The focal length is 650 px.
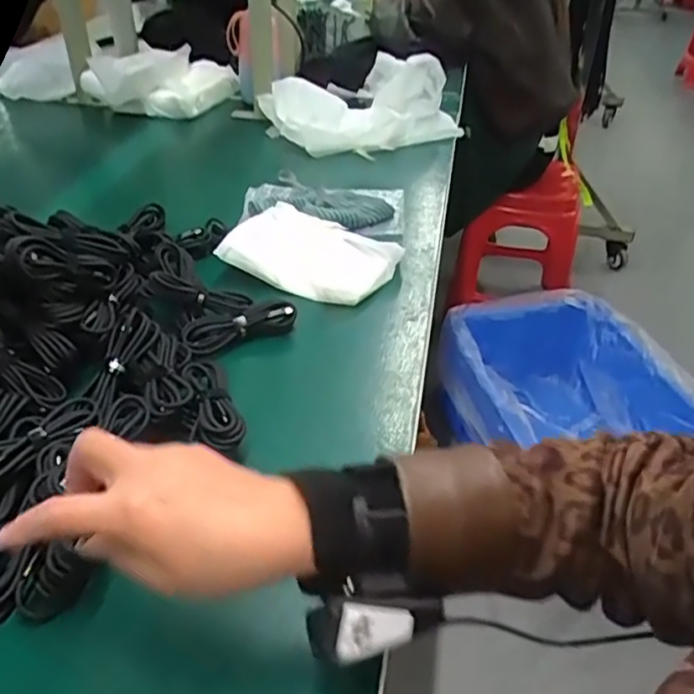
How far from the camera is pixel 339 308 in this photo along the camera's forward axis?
0.668 m

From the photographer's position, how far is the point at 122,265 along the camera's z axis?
0.623 metres

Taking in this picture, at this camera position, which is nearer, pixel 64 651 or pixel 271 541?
pixel 271 541

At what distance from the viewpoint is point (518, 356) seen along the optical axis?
1.631m

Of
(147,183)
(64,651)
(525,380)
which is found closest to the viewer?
(64,651)

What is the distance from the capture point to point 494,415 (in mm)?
1302

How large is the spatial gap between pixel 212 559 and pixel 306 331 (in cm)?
34.5

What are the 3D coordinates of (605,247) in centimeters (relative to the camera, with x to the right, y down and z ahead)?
(85.3, -32.8, 213.5)

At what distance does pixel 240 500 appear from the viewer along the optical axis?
1.064 feet

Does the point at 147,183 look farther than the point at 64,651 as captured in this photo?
Yes

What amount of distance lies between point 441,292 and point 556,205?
21.13 inches

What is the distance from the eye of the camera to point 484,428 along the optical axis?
132.7 centimetres

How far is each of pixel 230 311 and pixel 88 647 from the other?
327 millimetres

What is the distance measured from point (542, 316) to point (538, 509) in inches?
50.77

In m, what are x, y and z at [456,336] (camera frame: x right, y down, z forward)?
(0.245, -0.023, 1.448)

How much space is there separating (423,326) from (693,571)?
0.372 meters

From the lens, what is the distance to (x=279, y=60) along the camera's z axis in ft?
3.577

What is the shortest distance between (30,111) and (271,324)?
0.803m

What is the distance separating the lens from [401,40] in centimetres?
133.2

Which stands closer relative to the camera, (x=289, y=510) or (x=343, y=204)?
(x=289, y=510)

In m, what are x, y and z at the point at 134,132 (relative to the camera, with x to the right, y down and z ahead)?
(-0.368, -0.373, 1.122)

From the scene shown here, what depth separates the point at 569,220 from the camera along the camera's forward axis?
1.696 metres

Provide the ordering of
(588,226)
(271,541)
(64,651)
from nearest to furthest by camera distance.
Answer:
(271,541) < (64,651) < (588,226)
